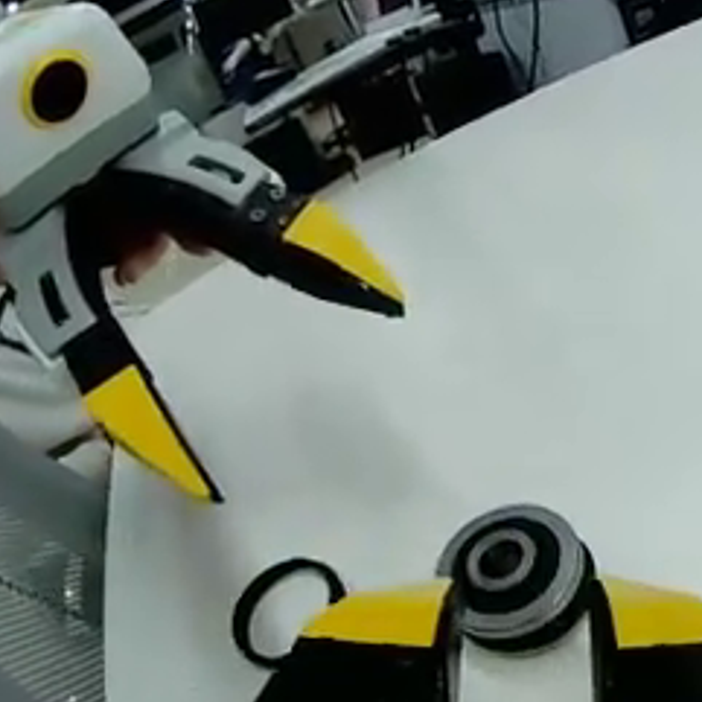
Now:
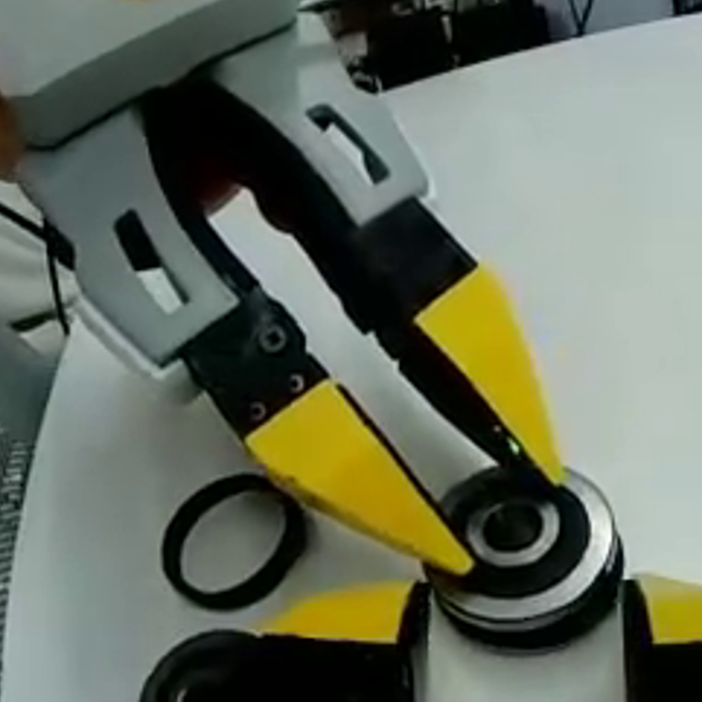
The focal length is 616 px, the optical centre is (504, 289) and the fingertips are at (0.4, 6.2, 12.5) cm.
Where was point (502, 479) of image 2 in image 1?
[491, 521]
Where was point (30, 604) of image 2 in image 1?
[126, 696]
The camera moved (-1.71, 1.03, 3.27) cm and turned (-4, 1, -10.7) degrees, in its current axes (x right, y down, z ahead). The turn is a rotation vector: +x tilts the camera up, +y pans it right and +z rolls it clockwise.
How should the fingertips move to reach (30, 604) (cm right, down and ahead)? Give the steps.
Same point in image 1: (126, 696)
Lens distortion: too large to triangulate
Depth ≈ 13.1 cm
Right of the camera ≈ -14.9 cm
Down from the camera ≈ 9.9 cm
From the fingertips = (right, down, depth) − fingertips = (-14.9, 9.9, 13.1) − (0.4, 6.2, 12.5) = (-15.3, 3.7, 0.6) cm
Between the fingers? no
